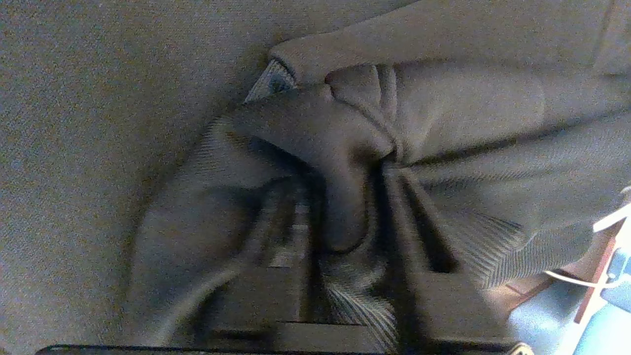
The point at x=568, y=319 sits 1093 mm from the camera.
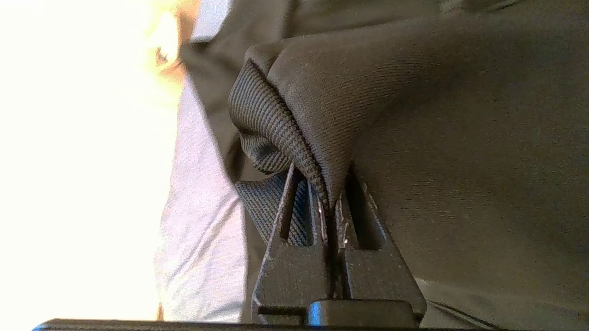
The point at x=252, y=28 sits 397 mm from the camera.
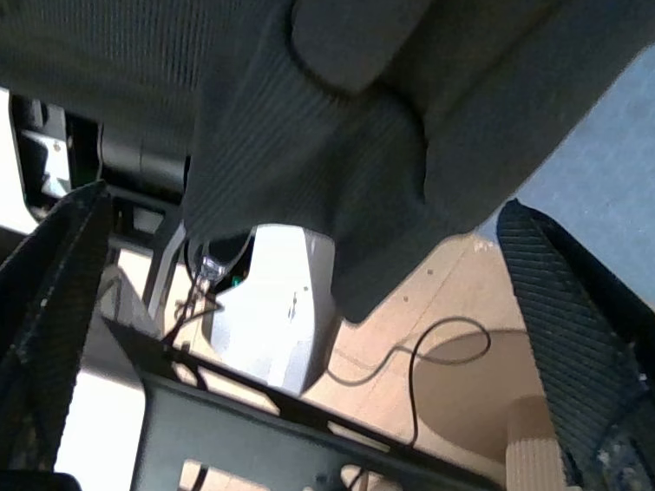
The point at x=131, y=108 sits 217 mm from the camera.
